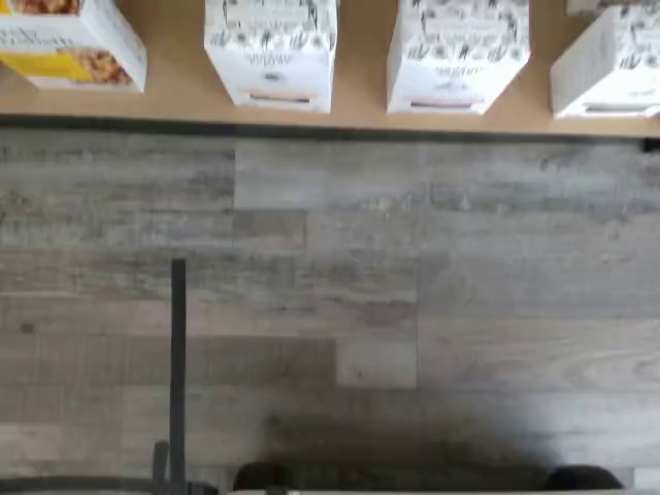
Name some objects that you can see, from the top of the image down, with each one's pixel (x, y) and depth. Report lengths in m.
1. yellow and white box: [52, 43], 0.626 m
2. white cardboard box: [276, 54], 0.601 m
3. white cardboard box: [452, 56], 0.591 m
4. white cardboard box: [613, 69], 0.596 m

